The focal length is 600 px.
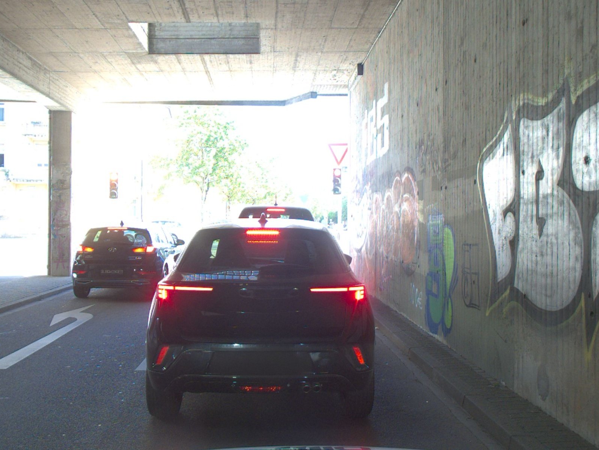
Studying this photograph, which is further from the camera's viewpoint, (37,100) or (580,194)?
(37,100)

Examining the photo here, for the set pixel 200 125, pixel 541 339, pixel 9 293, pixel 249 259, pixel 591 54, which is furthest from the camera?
pixel 200 125

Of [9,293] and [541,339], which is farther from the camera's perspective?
[9,293]

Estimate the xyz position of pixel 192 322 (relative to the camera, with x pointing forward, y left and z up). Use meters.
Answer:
(4.31, 0.76, -0.66)

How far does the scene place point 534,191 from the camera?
504cm

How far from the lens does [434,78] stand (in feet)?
26.2

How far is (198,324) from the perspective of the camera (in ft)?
14.0

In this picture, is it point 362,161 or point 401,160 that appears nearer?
point 401,160

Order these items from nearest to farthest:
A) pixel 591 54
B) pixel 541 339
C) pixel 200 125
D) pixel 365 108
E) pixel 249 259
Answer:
pixel 591 54 → pixel 541 339 → pixel 249 259 → pixel 365 108 → pixel 200 125

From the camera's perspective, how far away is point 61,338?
308 inches

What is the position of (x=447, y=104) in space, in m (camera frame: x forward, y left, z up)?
(7.43, -1.82, 1.40)

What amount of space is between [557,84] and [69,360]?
5506 millimetres

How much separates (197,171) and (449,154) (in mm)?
47362

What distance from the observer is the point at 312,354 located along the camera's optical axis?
14.4ft

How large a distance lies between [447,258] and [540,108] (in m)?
2.79

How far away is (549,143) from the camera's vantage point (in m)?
4.79

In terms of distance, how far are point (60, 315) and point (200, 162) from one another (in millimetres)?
46362

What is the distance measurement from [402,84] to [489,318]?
16.1ft

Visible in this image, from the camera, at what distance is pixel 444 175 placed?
24.6 feet

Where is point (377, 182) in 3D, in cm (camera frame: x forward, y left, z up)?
(1200, -155, 79)

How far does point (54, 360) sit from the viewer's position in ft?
21.7

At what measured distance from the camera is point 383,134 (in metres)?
11.4

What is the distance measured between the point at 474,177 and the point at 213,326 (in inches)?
139
